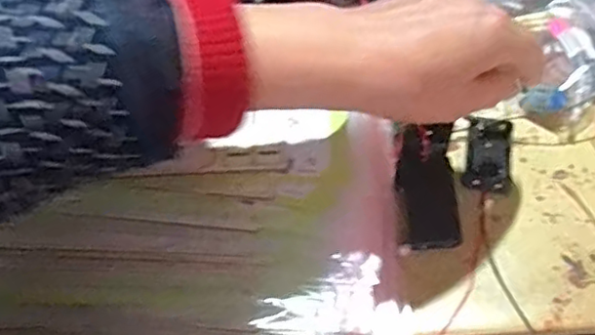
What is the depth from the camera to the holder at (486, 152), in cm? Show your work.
Edge pixels: (486, 118), (486, 196)
Physical span across the view ~ 5.4 cm
Span in pixels = 196 - 118 = 78 px
Focal length ~ 640 px
Depth = focal length * physical span / span in pixels = 640 * 5.4 / 78 = 44.3 cm
